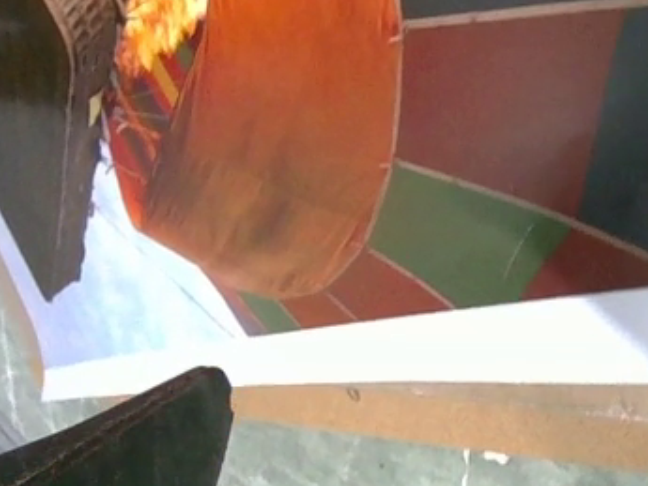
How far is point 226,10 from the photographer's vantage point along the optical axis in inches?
8.68

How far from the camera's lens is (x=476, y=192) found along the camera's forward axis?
169 mm

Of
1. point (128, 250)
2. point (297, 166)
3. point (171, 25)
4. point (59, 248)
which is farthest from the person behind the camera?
point (59, 248)

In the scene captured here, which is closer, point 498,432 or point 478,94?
point 478,94

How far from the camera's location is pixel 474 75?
160mm

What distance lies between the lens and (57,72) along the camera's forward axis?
318 mm

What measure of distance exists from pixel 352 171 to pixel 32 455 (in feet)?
0.361

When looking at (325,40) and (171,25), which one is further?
(171,25)

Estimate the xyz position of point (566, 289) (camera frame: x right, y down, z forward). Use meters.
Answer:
(0.048, 0.009, 0.157)

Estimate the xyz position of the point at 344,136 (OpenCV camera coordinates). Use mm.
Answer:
(6, -25, 198)

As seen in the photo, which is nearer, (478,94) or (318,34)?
(478,94)

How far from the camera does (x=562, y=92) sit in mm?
145

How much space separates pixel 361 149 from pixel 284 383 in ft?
0.324

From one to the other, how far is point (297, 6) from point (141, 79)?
8.7 cm

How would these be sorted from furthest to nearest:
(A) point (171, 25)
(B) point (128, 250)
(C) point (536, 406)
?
(B) point (128, 250) → (A) point (171, 25) → (C) point (536, 406)

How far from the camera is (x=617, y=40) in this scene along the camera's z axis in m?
0.133

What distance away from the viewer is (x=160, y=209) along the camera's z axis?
288mm

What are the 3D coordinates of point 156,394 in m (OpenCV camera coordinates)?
(-0.025, 0.024, 0.133)

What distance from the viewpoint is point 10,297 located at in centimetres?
48.8

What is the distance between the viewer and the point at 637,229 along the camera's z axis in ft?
0.459

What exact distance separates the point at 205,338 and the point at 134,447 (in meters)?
0.180

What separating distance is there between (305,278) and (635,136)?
0.383 feet

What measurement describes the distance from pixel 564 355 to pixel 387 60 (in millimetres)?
73
